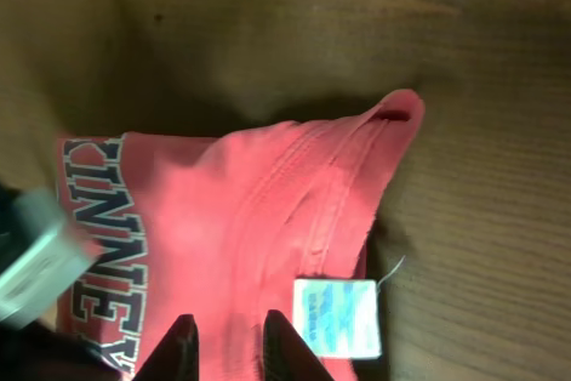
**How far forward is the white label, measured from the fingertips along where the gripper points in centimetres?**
5.8 centimetres

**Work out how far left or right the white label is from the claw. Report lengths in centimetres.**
right: 4.4 centimetres

